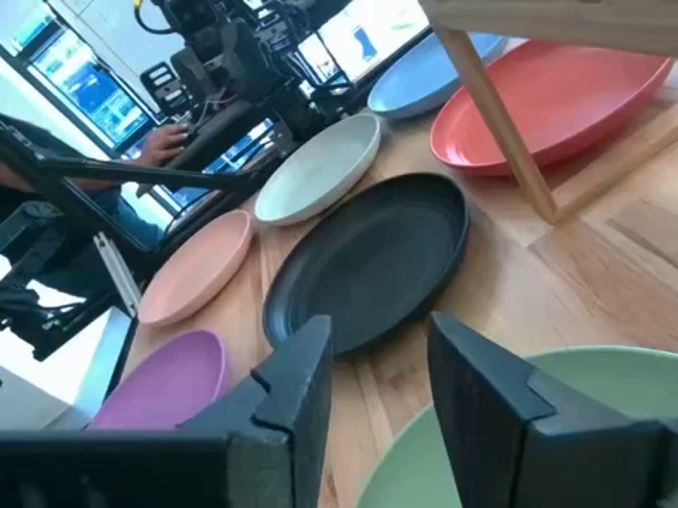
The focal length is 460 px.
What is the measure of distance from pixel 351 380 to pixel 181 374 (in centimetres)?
22.3

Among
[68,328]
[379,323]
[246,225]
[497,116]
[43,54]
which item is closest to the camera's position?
[497,116]

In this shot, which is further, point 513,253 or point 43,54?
point 43,54

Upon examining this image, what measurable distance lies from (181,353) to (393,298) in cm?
25.4

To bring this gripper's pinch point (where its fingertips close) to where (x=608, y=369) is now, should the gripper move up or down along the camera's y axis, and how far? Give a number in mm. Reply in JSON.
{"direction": "down", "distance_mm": 31}

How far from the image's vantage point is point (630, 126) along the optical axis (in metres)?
0.326

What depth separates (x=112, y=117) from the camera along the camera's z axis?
3387 mm

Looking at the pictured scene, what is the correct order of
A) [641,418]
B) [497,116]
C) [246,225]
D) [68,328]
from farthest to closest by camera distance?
[68,328] > [246,225] > [497,116] > [641,418]

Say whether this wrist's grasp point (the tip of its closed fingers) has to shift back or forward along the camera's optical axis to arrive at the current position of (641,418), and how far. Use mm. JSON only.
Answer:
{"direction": "forward", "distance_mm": 82}

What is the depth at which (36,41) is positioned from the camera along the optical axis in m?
3.111

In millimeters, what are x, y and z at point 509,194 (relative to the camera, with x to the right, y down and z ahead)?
(133, -47, 359)

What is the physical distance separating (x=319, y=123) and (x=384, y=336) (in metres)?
0.490

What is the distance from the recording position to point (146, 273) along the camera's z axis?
78.3cm

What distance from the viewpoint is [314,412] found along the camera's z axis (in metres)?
0.073

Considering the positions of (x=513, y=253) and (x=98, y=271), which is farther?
(x=98, y=271)

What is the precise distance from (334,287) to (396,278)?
0.225 feet

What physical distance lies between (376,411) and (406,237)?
15.4 cm

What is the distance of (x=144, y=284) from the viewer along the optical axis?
78.1cm

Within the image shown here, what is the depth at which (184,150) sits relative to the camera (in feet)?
3.581

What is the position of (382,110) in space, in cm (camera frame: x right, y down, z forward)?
(5.3, -17.6, 56.2)

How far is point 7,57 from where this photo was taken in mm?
3134

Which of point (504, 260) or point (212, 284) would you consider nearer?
point (504, 260)

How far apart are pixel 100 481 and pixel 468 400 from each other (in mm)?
60

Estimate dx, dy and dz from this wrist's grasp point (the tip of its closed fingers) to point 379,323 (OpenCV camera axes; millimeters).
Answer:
(20, 33, 230)

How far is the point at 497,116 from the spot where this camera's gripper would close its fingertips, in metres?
0.204

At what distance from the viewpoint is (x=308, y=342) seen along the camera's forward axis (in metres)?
0.086

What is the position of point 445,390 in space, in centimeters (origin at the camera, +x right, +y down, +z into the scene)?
(2.1, 2.7, 8.9)
